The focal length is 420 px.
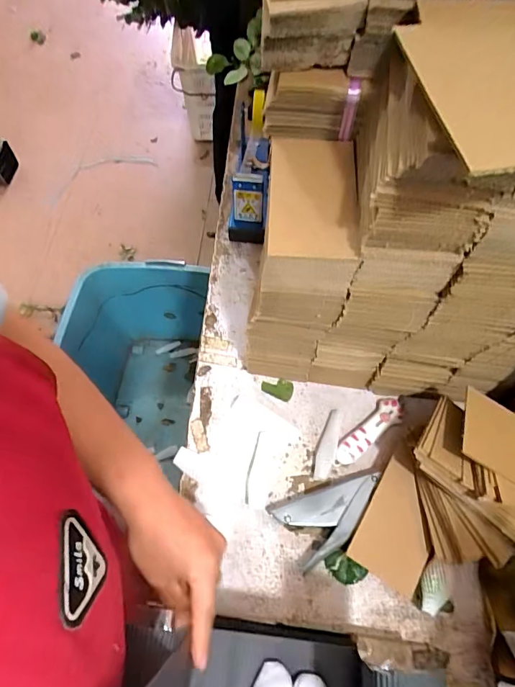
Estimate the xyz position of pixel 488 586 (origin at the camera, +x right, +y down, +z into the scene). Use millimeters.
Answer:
(248, 260, 453)

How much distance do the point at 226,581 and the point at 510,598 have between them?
300mm

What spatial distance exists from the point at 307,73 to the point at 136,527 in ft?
1.40

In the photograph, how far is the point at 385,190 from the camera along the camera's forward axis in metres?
0.31

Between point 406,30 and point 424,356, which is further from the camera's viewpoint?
point 424,356

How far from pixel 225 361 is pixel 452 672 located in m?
0.42

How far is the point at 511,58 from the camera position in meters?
0.38

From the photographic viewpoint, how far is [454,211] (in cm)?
30.8

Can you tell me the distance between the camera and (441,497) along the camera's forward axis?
1.475ft

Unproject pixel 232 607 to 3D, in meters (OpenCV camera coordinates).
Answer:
(-0.026, 0.280, 0.449)

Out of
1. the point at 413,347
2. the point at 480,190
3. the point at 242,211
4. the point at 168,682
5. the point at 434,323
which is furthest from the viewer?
the point at 242,211

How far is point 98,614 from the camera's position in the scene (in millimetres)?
188

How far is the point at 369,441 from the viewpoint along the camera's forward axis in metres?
0.52

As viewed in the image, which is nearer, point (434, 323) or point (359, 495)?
point (434, 323)

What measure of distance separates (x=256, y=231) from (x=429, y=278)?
35.5 centimetres

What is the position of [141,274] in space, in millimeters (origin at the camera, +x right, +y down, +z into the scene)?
(-359, -215, 1306)

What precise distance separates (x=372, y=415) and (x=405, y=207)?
298 millimetres

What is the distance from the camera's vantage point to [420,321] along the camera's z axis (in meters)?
0.41

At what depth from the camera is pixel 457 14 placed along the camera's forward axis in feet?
1.03

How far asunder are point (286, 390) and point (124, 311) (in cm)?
104.2

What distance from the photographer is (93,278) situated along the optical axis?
1331 mm

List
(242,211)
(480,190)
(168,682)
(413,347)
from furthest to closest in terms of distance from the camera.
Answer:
1. (242,211)
2. (413,347)
3. (168,682)
4. (480,190)

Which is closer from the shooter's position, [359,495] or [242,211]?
[359,495]
